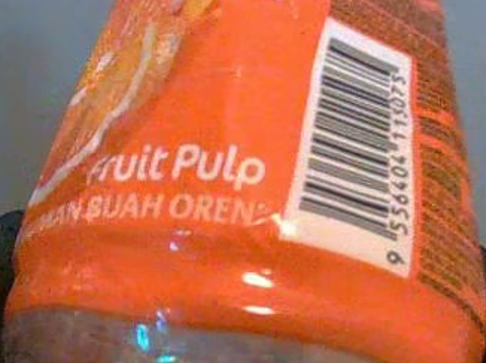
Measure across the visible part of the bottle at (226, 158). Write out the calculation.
Real size ≈ 5.0 cm
Edge pixels: (48, 158), (464, 158)
Apparent size = 464 − 48 = 416 px
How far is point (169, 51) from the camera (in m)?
0.069
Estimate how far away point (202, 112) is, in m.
0.062
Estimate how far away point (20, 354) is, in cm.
6.8
